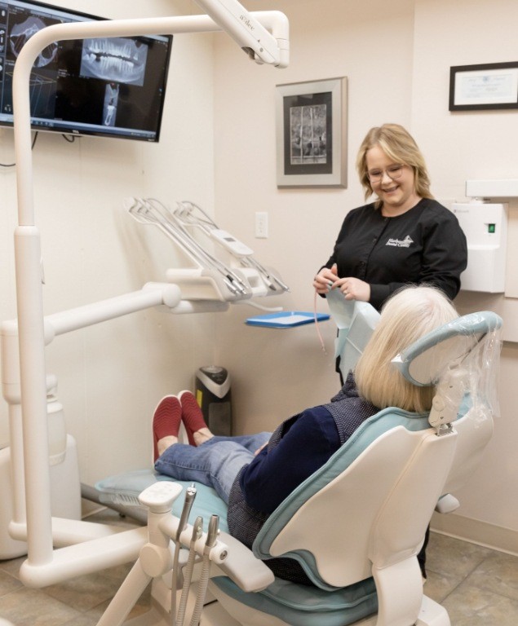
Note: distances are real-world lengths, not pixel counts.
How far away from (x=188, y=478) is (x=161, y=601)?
354mm

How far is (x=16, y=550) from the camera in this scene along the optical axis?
8.72ft

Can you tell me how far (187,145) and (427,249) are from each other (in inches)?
54.0

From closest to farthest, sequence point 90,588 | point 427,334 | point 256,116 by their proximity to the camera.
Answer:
point 427,334, point 90,588, point 256,116

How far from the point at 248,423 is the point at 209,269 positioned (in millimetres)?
978

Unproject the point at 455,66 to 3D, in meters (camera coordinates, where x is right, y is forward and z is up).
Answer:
(0.70, 2.64, 0.88)

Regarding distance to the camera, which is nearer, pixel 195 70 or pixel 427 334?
pixel 427 334

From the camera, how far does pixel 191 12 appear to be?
3.34 m

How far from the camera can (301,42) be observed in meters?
3.13

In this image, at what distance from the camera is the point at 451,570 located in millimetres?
2615

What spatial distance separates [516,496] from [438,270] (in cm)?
94

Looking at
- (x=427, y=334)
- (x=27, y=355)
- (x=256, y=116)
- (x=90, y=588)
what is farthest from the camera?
(x=256, y=116)

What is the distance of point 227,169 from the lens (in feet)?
11.4

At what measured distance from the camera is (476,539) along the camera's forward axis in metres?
2.83

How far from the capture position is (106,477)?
124 inches

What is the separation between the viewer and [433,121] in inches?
107

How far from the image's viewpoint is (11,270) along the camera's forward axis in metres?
2.67

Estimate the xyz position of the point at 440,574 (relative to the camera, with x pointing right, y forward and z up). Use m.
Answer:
(0.64, 2.59, -0.92)

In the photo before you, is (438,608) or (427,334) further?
(438,608)

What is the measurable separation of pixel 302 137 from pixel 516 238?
105cm

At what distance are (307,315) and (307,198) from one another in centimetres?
53

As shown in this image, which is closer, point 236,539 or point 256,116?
point 236,539

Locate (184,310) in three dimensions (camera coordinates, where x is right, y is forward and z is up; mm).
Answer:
(-284, 2818, 11)
